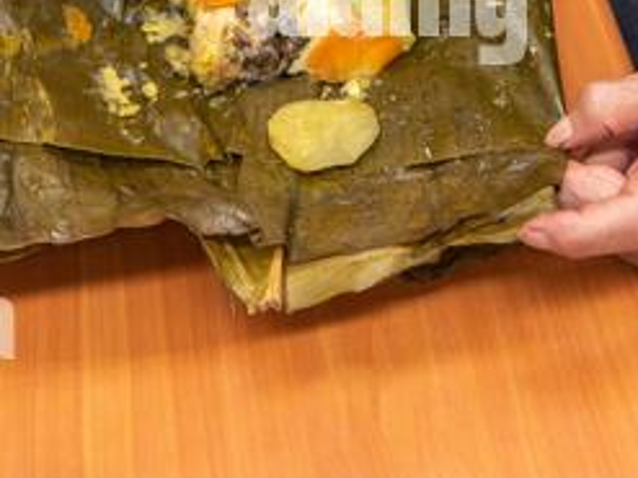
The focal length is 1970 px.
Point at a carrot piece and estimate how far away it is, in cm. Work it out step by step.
Position in the image: (349, 55)
Edge pixels: (306, 63), (404, 47)
Span in pixels = √((404 - 306)² + (63 - 47)²) = 99 px
Actual span ≈ 4.7 cm
Depth = focal length · actual span / span in pixels = 1970 · 4.7 / 99 = 93.5 cm
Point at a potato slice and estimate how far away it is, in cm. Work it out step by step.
Position in the image: (324, 133)
Edge pixels: (269, 140), (378, 127)
Span in pixels = √((378 - 269)² + (140 - 127)²) = 110 px
Actual span ≈ 5.0 cm
Depth = focal length · actual span / span in pixels = 1970 · 5.0 / 110 = 89.5 cm
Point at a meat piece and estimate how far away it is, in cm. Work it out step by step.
Position in the image: (236, 50)
Edge pixels: (192, 42), (295, 55)
Span in pixels = √((295 - 192)² + (55 - 42)²) = 104 px
Actual span ≈ 5.0 cm
Depth = focal length · actual span / span in pixels = 1970 · 5.0 / 104 = 94.7 cm
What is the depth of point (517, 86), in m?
0.926
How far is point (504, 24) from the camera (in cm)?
94.2
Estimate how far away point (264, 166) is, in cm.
90.3
